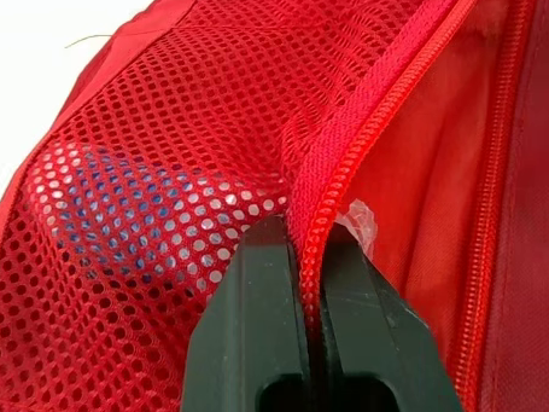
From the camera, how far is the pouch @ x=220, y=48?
About 13.6 cm.
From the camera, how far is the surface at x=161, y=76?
About 13.7 cm.
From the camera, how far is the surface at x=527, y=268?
About 11.0 cm.
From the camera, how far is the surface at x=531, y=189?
About 11.9 cm.
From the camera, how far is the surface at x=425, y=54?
About 9.2 cm.
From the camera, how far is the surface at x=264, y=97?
About 12.5 cm.
